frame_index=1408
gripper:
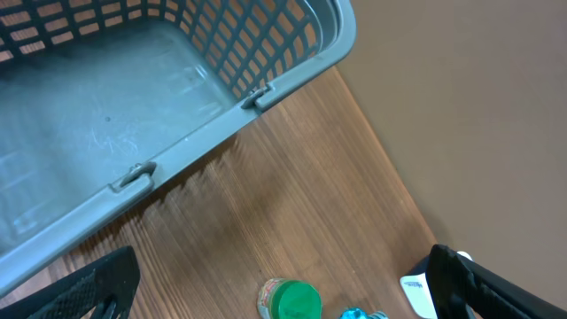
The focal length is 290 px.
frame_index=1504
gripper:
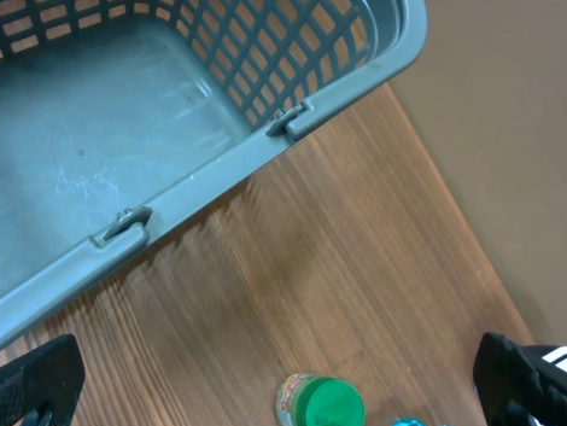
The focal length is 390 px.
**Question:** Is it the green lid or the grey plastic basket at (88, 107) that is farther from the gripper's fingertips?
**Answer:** The grey plastic basket.

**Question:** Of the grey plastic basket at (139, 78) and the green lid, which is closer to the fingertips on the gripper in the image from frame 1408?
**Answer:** The green lid.

